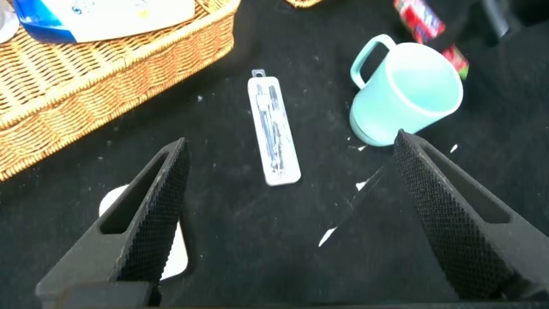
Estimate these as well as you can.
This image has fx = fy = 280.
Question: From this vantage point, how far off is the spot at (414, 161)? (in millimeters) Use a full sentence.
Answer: From the lens, the spot at (414, 161) is about 105 mm away.

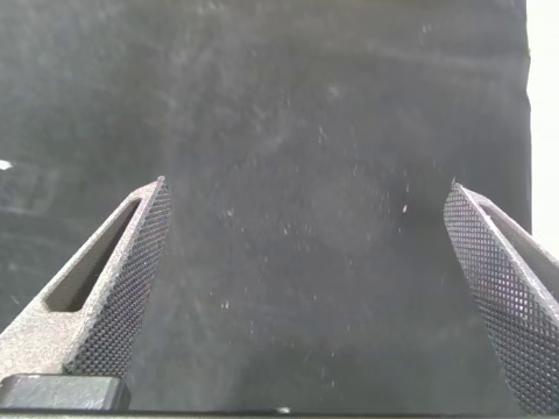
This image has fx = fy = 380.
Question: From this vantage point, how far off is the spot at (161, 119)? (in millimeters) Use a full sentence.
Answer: From the lens, the spot at (161, 119) is about 353 mm away.

